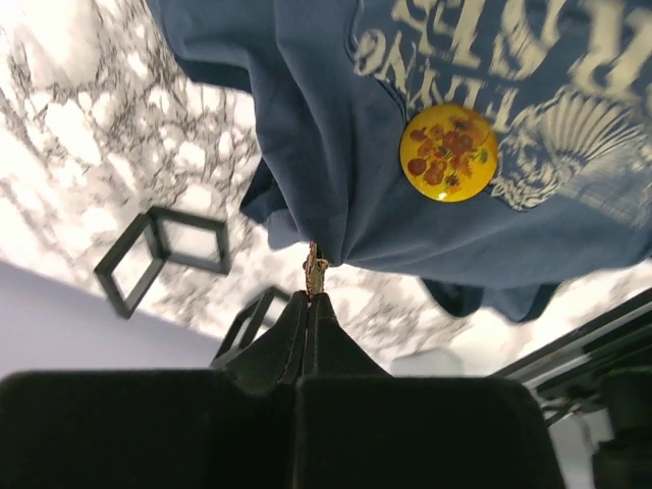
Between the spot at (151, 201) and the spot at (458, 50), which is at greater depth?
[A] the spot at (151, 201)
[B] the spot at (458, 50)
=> A
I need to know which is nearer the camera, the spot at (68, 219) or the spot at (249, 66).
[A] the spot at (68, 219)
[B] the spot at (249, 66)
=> B
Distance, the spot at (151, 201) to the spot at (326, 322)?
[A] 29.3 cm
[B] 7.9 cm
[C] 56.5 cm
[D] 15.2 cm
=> A
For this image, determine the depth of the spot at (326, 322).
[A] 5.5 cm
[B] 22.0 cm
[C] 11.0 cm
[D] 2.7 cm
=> C
